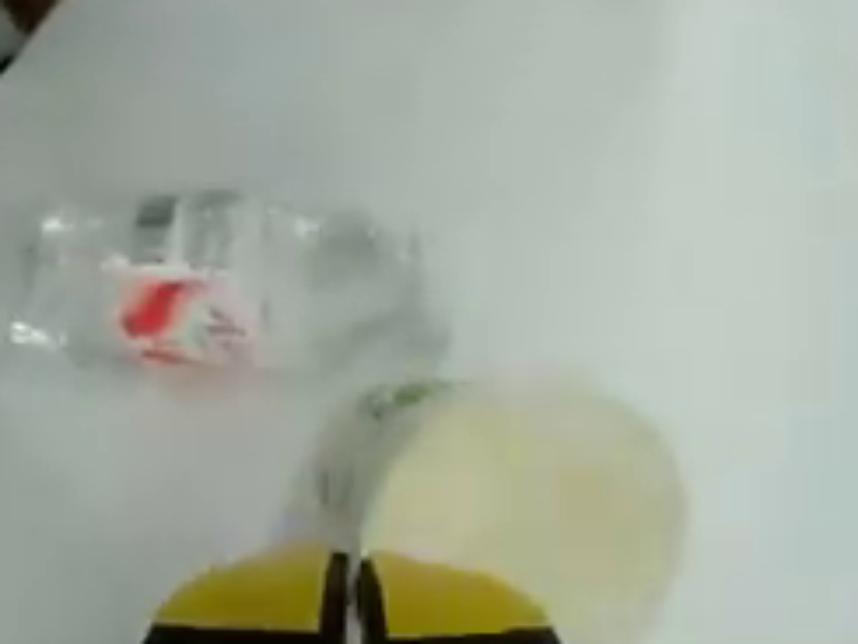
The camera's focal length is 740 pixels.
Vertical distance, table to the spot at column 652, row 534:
3.7 inches
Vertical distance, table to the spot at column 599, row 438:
4.2 inches
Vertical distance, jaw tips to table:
4.2 inches
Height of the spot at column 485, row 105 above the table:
0.0 inches
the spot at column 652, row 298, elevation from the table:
0.0 inches
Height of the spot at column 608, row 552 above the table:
3.7 inches
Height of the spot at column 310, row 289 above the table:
1.5 inches
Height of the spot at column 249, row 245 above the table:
2.1 inches
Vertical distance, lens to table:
9.6 inches
